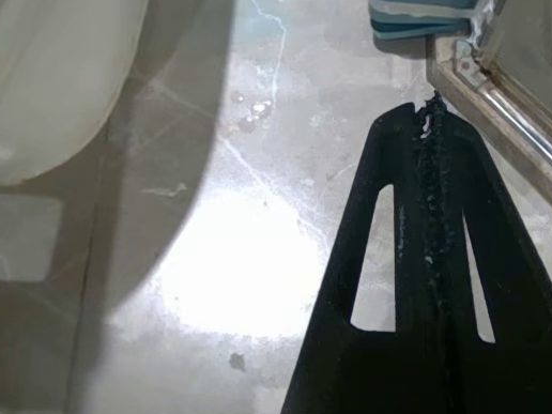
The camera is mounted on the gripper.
Question: depth from camera for the surface at (98,224)
A rough figure will do.
Answer: Approx. 691 mm

Question: Need depth of the surface at (358,31) from the camera. A rough figure will do.
Answer: Approx. 712 mm

Question: Compute the depth of the surface at (162,213) in camera coordinates. A rough figure will do.
Answer: Approx. 686 mm

Question: What's the range from the camera to the surface at (398,82)? A rough figure will do.
Answer: Approx. 691 mm

Question: Looking at this photo, what's the depth of the surface at (150,81)? A rough figure will do.
Answer: Approx. 723 mm

